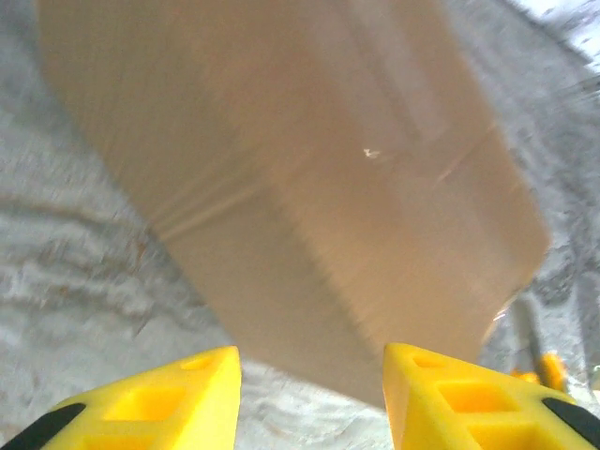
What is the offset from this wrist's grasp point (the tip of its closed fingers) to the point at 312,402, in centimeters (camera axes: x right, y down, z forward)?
(0.5, 10.8, 20.2)

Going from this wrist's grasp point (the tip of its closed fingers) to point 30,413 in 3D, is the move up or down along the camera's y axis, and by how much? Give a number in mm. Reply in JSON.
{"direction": "down", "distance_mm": 71}

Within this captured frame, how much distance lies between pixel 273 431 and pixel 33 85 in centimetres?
28.6

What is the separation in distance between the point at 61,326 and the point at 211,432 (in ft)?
0.650

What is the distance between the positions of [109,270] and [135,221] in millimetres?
35

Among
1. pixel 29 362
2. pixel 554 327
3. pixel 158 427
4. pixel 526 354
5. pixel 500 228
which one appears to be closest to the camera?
pixel 158 427

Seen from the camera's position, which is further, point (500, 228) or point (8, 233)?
point (8, 233)

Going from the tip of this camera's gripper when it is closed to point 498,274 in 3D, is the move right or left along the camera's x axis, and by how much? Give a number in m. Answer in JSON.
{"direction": "right", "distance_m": 0.084}

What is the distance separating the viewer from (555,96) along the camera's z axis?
0.566 m

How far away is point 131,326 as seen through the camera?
23.6cm

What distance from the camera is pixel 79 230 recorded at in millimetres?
228

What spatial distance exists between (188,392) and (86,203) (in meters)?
0.207

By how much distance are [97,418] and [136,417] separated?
0.013 meters

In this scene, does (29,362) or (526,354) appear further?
(526,354)

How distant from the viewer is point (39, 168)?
0.221 m

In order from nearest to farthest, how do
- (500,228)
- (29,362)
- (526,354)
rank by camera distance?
(500,228), (29,362), (526,354)

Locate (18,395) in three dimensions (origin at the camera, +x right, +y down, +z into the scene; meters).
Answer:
(-0.160, 0.095, 0.204)

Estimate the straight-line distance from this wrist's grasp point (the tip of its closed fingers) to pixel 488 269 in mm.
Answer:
102

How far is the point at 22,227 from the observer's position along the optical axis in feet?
0.700

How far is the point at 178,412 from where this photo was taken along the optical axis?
60mm

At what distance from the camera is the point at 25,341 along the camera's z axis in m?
0.208

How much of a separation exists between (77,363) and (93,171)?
119 millimetres

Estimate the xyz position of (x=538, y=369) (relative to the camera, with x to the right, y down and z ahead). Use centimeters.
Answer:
(29.2, 18.0, 45.4)

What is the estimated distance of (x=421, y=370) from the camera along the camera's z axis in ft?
0.238

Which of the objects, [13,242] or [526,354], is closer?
[13,242]

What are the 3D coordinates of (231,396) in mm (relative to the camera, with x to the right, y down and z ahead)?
(-17, 39, 83)

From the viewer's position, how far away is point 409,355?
80 millimetres
